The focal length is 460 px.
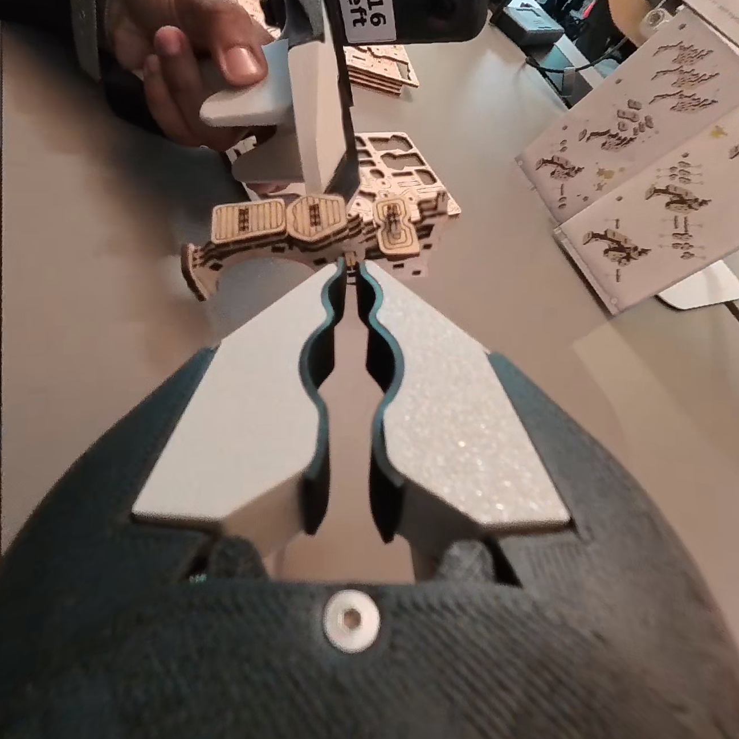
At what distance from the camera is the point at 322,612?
55mm

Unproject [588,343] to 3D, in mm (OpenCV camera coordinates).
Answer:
(160, -23, 345)

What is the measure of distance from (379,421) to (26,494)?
0.499ft

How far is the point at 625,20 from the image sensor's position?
0.365 metres

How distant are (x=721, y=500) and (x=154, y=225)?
1.284 ft

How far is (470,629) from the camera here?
0.179 ft

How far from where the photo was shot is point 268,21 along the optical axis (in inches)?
9.42

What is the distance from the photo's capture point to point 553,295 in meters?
0.353

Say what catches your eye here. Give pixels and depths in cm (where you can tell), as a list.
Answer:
- table (114, 207): 22.5 cm
- wooden model (298, 237): 13.8 cm
- part sheets (404, 183)

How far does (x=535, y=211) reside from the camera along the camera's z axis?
1.314 ft

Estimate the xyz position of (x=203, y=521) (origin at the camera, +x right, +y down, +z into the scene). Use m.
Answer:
(-0.023, 0.020, 0.067)

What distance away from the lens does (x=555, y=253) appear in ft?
1.256

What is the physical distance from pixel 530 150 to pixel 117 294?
380 millimetres

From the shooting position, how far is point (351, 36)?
0.243 metres

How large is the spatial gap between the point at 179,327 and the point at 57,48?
0.699 feet
